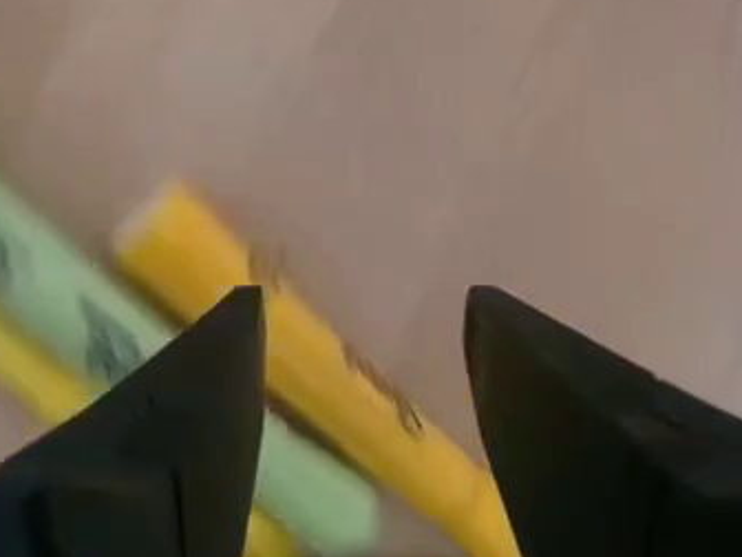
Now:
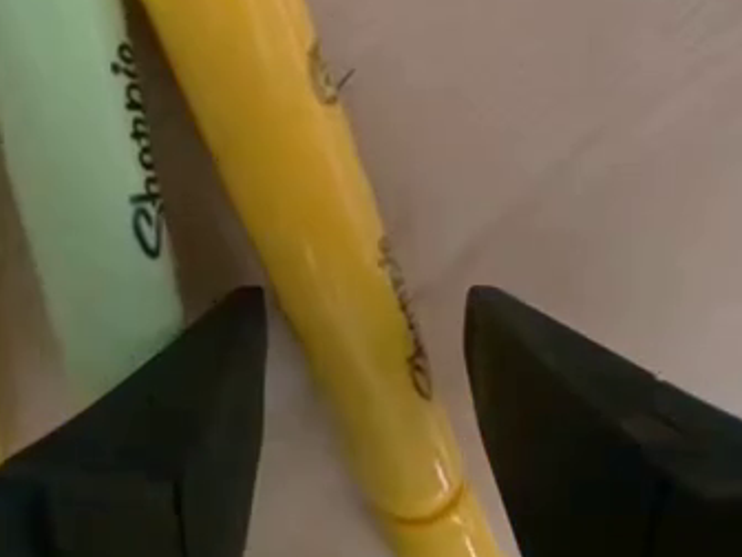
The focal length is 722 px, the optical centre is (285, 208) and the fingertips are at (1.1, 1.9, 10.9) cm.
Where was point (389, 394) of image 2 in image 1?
[391, 439]
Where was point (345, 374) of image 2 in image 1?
[351, 435]
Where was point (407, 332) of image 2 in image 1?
[388, 400]
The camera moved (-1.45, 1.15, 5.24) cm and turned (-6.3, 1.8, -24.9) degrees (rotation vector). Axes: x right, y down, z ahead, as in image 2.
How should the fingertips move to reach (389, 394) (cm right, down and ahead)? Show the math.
Same point in image 1: (391, 439)
Lens distortion: small
Without the rotation = (391, 439) rotated by (6.3, -1.8, 24.9) degrees = (279, 373)
Parallax in x = 279 − 389 = -110 px
Pixels from centre = 279 − 285 = -6 px
Depth = (focal length × move right − pixels from centre × move ahead) ÷ parallax = (722 × (-1.45) − (-6) × 5.24) ÷ (-110) = (-1046.9 − (-31.44)) ÷ (-110) = -1015.46 ÷ (-110) = 9.2 cm
Right of the camera = (x − centre x) × depth ÷ focal length = (389 − 285) × 9.2 ÷ 722 = 1.3 cm
Down from the camera = (y − centre y) × depth ÷ focal length = (394 − 208) × 9.2 ÷ 722 = 2.4 cm
Offset = (right, down, depth) − fingertips = (1.3, 2.4, 9.2) − (1.1, 1.9, 10.9) = (0.2, 0.5, -1.7) cm
Between the fingers? yes
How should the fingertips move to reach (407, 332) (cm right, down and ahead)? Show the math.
Same point in image 1: (388, 400)
Lens distortion: small
Without the rotation = (388, 400) rotated by (6.3, -1.8, 24.9) degrees = (292, 339)
Parallax in x = 292 − 407 = -115 px
Pixels from centre = 292 − 285 = 7 px
Depth = (focal length × move right − pixels from centre × move ahead) ÷ parallax = (722 × (-1.45) − 7 × 5.24) ÷ (-115) = (-1046.9 − 36.68) ÷ (-115) = -1083.58 ÷ (-115) = 9.4 cm
Right of the camera = (x − centre x) × depth ÷ focal length = (407 − 285) × 9.4 ÷ 722 = 1.6 cm
Down from the camera = (y − centre y) × depth ÷ focal length = (332 − 208) × 9.4 ÷ 722 = 1.6 cm
Offset = (right, down, depth) − fingertips = (1.6, 1.6, 9.4) − (1.1, 1.9, 10.9) = (0.5, -0.3, -1.5) cm
Between the fingers? yes
